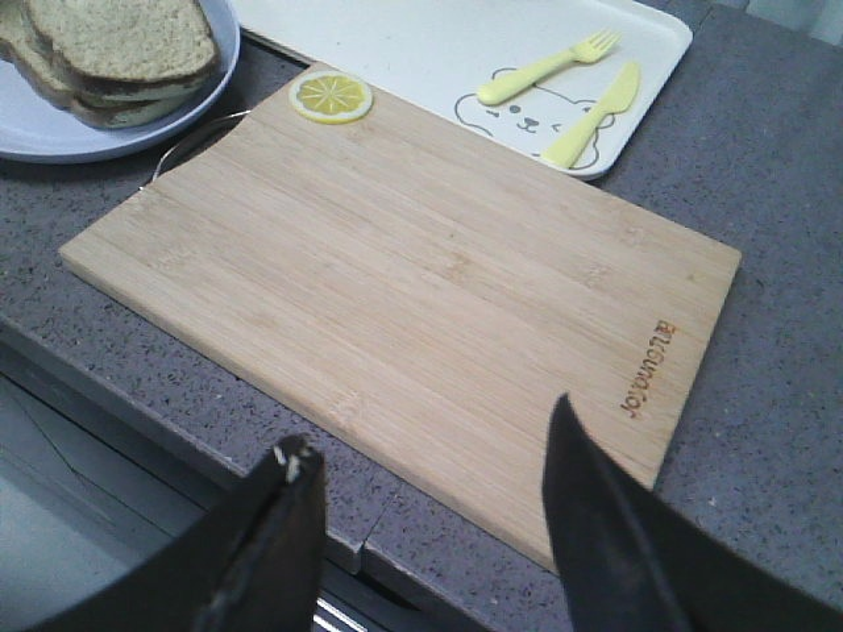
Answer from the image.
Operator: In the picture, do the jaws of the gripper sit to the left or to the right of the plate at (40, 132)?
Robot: Right.
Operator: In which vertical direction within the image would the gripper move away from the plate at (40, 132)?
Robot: Down.
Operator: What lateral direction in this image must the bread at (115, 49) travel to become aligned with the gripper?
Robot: Right.
